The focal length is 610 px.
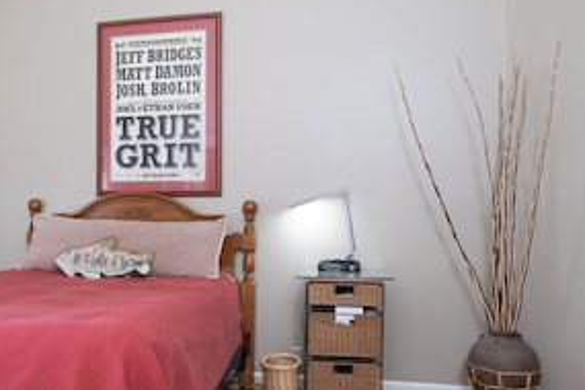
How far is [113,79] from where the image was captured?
12.7 ft

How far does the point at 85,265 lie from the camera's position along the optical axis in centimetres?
316

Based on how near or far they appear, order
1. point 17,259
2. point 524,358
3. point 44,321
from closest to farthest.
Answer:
1. point 44,321
2. point 524,358
3. point 17,259

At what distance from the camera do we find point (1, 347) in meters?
1.74

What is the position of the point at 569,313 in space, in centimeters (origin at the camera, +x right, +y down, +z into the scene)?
(140, 62, 343)

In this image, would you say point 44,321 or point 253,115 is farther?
point 253,115

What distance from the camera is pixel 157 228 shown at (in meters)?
3.46

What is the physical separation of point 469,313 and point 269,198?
130 centimetres

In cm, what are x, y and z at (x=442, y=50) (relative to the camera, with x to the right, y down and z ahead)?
(81, -82, 370)

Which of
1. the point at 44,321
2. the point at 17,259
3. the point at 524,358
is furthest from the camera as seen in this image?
the point at 17,259

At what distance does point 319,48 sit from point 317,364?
1841mm

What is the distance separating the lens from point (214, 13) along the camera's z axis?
3808 millimetres

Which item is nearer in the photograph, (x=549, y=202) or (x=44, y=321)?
(x=44, y=321)

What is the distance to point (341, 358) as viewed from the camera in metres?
3.21

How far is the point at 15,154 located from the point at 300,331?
2254mm

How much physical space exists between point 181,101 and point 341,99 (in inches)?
38.8

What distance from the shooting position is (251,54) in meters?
3.80

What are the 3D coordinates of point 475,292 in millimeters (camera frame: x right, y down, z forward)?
(994, 556, 3646)

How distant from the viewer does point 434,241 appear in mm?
3668

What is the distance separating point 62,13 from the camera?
395 centimetres

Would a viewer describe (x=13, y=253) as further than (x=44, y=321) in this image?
Yes

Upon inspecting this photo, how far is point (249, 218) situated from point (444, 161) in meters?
1.15

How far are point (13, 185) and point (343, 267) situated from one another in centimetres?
231
